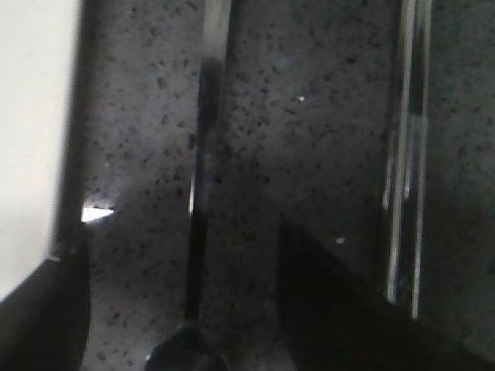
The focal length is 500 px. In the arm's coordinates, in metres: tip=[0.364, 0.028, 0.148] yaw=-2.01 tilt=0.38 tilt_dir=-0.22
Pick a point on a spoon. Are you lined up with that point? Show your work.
Spoon: at (183, 364)
Spot straight below the gripper: (198, 245)
Gap right in the picture ≈ -0.005 m
Gap up in the picture ≈ -0.032 m
Picture right, in the arm's axes = (cos(yaw), sin(yaw)) = (cos(-2.01), sin(-2.01)) = (-0.425, -0.905)
Picture up, in the arm's axes = (-sin(yaw), cos(yaw)) = (0.905, -0.425)
Move = gap right × picture right + gap up × picture up = -0.005 × (-0.425, -0.905) + (-0.032) × (0.905, -0.425) = (-0.027, 0.018) m
New position = tip + move = (0.364, 0.028) + (-0.027, 0.018) = (0.337, 0.046) m
Length of the move = √((-0.027)² + 0.018²) = 0.032 m
Lined up (within 0.02 m)? 0.032 ≥ 0.02, so no
